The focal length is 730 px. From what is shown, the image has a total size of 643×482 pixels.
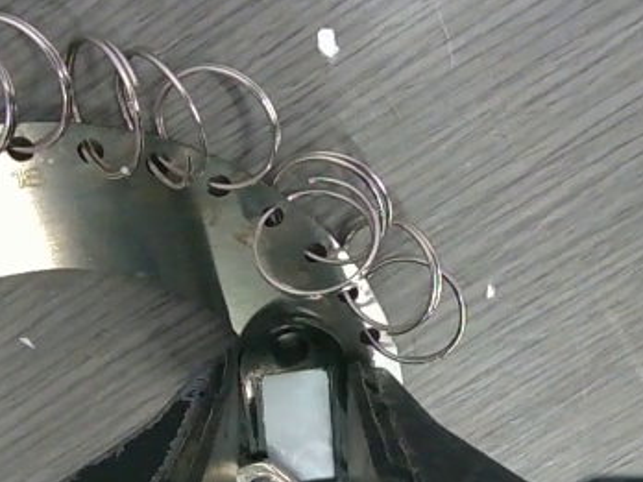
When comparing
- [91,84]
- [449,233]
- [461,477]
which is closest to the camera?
[461,477]

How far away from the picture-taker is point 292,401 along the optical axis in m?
0.151

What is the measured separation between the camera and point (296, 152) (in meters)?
0.135

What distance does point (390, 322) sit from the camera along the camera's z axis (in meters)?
0.152

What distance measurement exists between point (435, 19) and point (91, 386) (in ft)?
0.317

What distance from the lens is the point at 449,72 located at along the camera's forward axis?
134mm

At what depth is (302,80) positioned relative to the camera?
0.130 meters

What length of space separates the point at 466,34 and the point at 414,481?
8.3 cm

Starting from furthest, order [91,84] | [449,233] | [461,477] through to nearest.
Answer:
[449,233]
[91,84]
[461,477]

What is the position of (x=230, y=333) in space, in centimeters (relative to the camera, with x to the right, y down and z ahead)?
(-1.9, 1.9, 14.6)

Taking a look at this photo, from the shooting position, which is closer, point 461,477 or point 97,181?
point 461,477

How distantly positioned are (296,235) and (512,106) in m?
0.047

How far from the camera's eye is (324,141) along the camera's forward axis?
0.135 m

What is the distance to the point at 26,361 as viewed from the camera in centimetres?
14.1

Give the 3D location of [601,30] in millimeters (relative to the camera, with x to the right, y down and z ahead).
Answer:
(51, -39, 136)

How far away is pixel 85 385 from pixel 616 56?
0.121 m

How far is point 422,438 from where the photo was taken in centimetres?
9.7

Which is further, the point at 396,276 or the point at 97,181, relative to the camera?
the point at 396,276

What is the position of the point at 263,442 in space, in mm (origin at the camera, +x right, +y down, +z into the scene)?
(-13, 43, 153)

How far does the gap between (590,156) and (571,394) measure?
5.7 cm

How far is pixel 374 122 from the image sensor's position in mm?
135

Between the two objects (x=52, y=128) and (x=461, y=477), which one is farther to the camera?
(x=52, y=128)

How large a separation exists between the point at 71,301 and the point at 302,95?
0.059 metres
